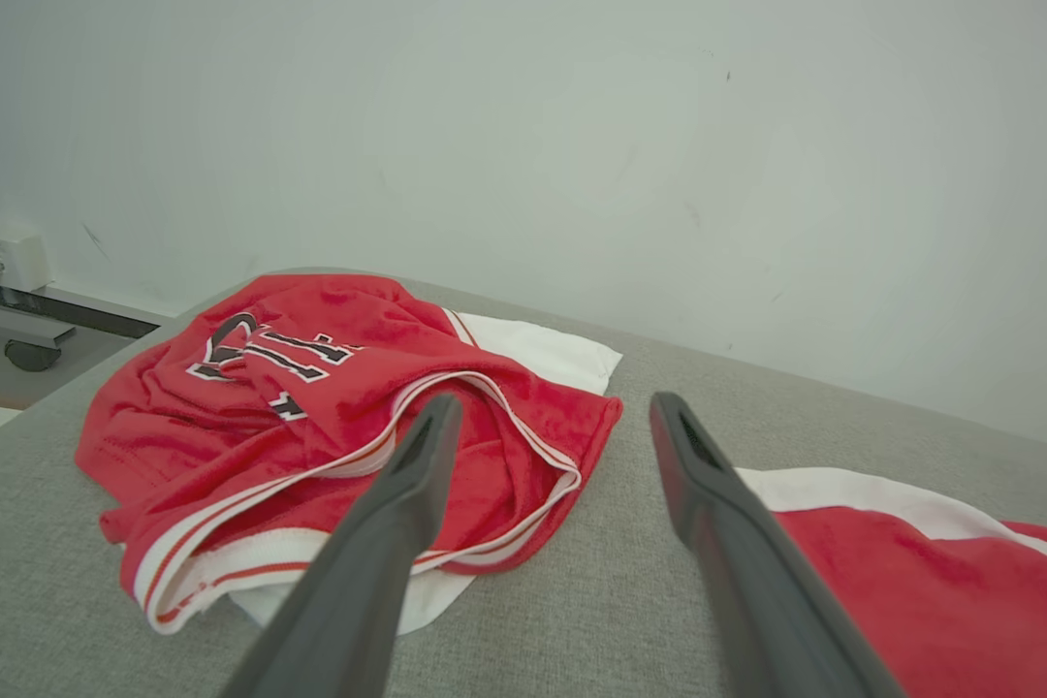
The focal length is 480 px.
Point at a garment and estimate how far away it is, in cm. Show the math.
Pixel: (247, 423)
Edges: (93, 478), (574, 388)
Span in pixels = sqrt((574 - 93)^2 + (478 - 388)^2) = 489 px
Actual span: about 21.5 cm
Distance from the camera = focal length * actual span / span in pixels = 480 * 21.5 / 489 = 21.1 cm
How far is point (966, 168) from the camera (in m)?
0.574
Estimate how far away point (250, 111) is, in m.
0.595
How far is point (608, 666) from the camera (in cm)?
17.1
